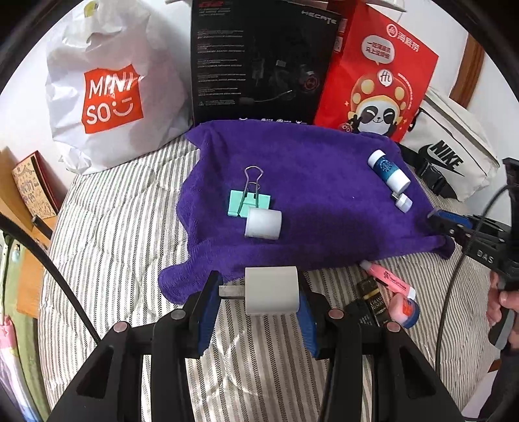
the white cylinder located at (271, 287) or the purple towel in front: white cylinder
the white cylinder located at (271, 287) measured width (centimeters): 2.8
the black headset box range from camera (centimeters): 20.7
